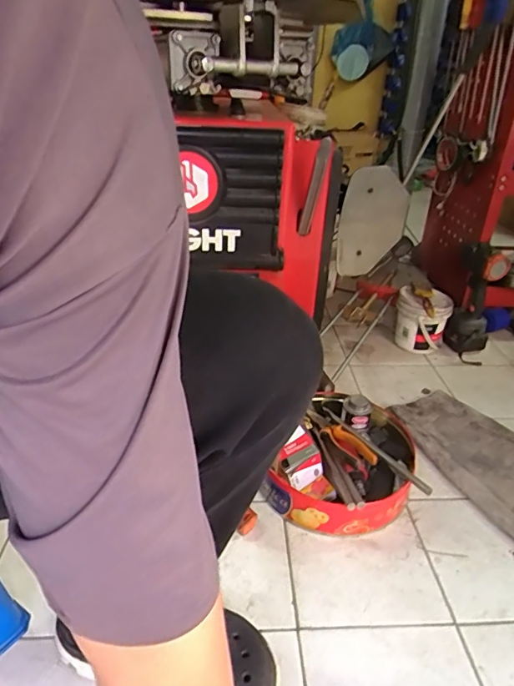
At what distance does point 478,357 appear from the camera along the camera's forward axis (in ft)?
3.81

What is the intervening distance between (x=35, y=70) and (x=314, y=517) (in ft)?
2.16

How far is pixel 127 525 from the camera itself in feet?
0.71

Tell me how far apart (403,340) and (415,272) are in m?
0.55

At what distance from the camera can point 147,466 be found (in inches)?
8.67

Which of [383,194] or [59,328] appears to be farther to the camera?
[383,194]

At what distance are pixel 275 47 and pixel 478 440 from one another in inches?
29.32

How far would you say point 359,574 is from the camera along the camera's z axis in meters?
0.65

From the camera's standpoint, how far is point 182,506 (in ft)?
0.80

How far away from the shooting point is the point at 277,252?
827mm

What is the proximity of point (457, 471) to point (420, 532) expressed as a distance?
0.509ft

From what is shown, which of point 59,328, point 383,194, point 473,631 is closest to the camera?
point 59,328

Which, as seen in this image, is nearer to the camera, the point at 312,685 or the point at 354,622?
the point at 312,685

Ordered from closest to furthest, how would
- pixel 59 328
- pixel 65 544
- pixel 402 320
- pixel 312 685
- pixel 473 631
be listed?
pixel 59 328 < pixel 65 544 < pixel 312 685 < pixel 473 631 < pixel 402 320

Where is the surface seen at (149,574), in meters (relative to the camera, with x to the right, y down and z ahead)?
(-0.052, 0.113, 0.231)

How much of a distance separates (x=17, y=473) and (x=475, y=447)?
833 mm

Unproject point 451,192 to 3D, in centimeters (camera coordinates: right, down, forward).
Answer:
(52.9, -41.1, 129.2)

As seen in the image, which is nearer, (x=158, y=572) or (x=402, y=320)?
(x=158, y=572)

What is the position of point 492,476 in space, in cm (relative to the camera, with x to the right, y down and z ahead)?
(40.1, 22.6, 80.6)

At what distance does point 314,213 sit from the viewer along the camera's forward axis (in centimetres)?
93.9

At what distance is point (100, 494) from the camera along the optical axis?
0.20 m

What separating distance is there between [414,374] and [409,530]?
1.464ft

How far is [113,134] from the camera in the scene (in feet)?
0.51
